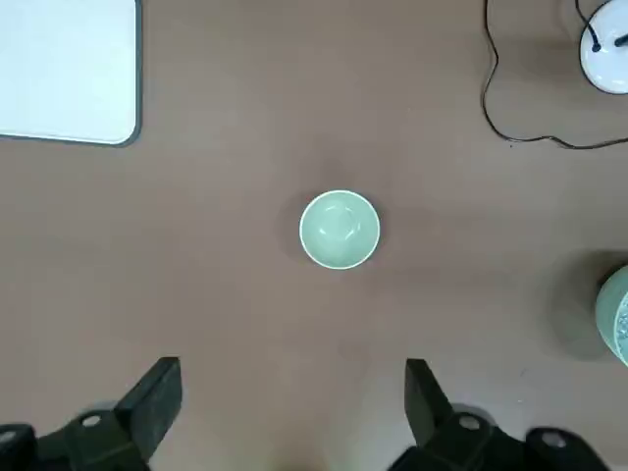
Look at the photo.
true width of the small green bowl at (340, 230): 12.3 centimetres
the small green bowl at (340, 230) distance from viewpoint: 61.2 centimetres
